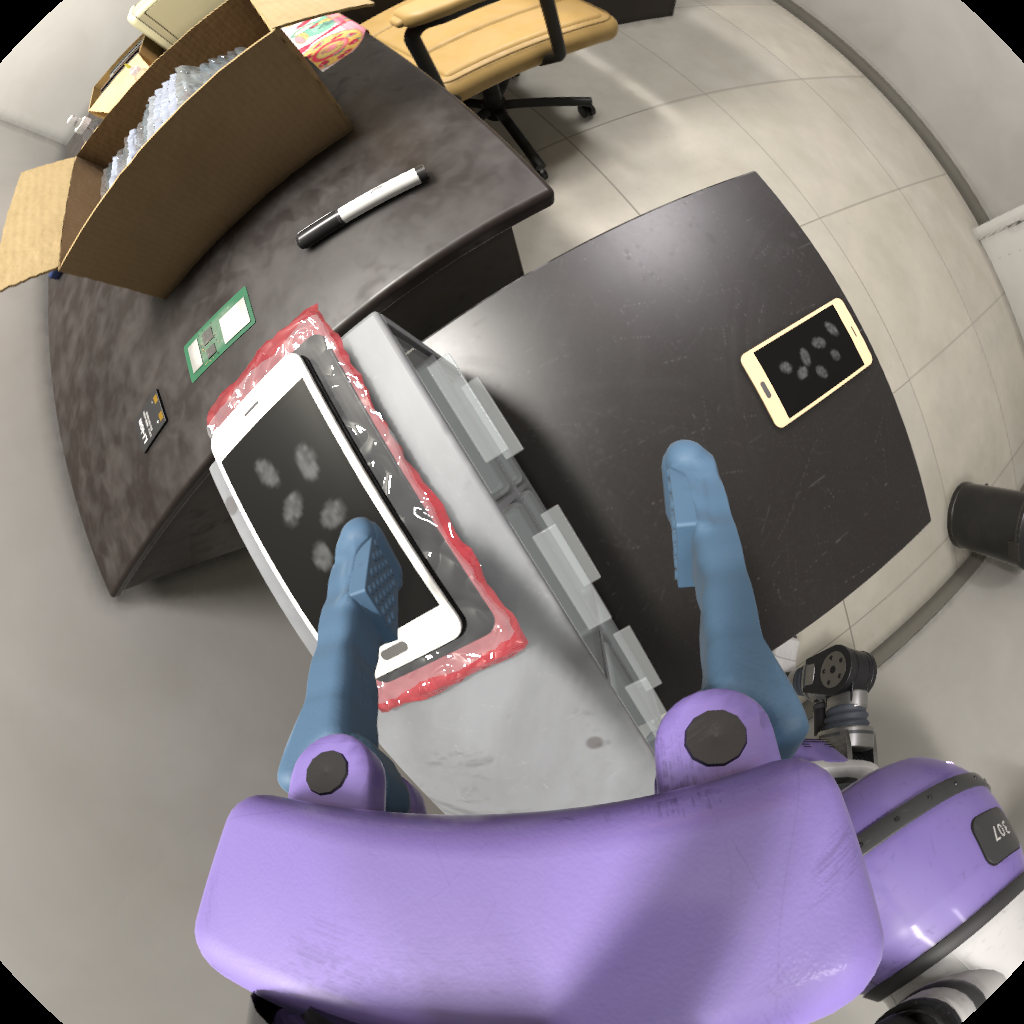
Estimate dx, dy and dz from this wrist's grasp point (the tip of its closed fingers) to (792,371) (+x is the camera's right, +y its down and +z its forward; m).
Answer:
(0.260, -0.133, 0.171)

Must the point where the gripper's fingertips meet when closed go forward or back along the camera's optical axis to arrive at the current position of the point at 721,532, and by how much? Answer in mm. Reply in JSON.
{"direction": "back", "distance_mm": 49}

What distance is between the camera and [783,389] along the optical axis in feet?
1.021

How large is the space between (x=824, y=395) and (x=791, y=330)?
7.0cm

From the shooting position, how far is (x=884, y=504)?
0.312 m

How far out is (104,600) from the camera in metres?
0.414

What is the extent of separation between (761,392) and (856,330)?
15.1 centimetres

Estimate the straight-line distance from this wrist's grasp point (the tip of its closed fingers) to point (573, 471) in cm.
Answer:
22.6

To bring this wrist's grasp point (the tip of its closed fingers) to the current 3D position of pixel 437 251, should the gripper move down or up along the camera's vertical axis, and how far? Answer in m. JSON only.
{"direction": "up", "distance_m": 0.217}

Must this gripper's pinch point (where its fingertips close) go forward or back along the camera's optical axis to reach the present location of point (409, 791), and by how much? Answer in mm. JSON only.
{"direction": "back", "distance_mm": 67}

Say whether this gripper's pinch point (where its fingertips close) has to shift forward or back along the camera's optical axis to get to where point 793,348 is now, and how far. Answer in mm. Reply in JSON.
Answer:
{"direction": "forward", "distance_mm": 167}

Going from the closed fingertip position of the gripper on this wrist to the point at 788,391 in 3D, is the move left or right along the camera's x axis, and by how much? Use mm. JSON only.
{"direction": "right", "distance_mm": 254}

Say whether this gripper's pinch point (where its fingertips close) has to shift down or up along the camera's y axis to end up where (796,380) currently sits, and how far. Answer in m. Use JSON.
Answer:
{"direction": "up", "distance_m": 0.125}

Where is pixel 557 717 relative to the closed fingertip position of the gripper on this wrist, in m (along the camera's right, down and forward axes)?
(0.022, 0.112, 0.069)

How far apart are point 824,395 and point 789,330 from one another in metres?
0.071

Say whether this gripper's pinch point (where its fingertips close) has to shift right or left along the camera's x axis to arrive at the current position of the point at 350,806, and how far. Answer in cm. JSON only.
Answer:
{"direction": "left", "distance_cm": 2.9}

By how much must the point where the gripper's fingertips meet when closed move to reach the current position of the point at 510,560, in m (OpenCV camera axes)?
(-0.004, 0.022, 0.059)

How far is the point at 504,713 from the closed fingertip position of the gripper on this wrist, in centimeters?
13.3

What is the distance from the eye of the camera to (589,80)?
32.31 inches

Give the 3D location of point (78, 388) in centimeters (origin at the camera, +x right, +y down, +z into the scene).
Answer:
(-70.5, -20.1, 37.5)
